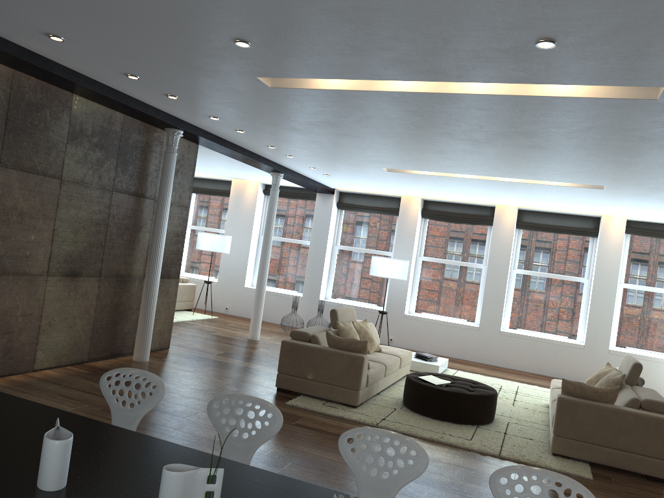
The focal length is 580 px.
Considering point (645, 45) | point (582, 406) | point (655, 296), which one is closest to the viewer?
point (645, 45)

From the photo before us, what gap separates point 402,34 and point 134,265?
492cm

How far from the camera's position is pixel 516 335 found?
10619 mm

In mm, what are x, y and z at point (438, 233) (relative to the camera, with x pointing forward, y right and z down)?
(11605, 2140, -308)

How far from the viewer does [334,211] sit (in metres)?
12.2

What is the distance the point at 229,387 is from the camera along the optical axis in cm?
643

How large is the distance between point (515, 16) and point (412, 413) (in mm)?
4505

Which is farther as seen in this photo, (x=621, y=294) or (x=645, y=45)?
(x=621, y=294)

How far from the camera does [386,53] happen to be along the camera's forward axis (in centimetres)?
382

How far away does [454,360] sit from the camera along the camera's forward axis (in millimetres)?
10783

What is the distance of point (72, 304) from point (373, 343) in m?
3.77

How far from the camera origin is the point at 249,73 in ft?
15.4

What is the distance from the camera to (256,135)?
289 inches

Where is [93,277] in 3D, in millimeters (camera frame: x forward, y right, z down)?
(6525, -2712, 327)

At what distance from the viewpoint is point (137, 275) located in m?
7.24

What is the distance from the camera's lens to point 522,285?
10.9 m

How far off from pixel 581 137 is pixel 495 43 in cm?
224

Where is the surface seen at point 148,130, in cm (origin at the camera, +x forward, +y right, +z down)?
(708, -226, -146)

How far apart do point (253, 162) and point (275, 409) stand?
6.54m

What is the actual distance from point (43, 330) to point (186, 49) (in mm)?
3439

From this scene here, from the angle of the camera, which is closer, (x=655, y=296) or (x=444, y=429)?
(x=444, y=429)

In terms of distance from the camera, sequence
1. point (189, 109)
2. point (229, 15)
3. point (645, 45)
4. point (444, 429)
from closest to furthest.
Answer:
point (645, 45) → point (229, 15) → point (444, 429) → point (189, 109)

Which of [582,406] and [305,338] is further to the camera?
[305,338]
